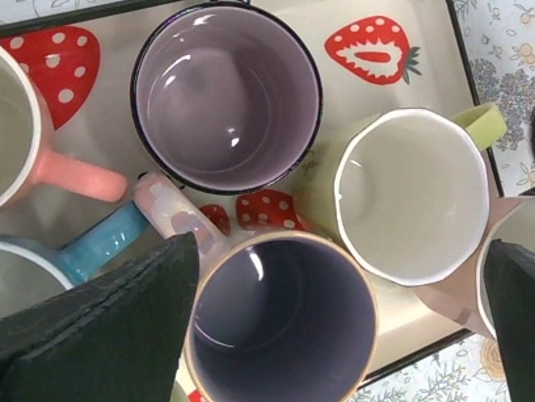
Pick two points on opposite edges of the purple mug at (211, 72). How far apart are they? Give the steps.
Real span ≈ 8.9 cm
Opposite edges: (176, 14), (276, 180)
Span in the image = √((276 - 176)² + (180 - 14)²) = 194 px
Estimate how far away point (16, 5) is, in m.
0.309
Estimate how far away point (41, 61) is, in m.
0.308
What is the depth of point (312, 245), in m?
0.255
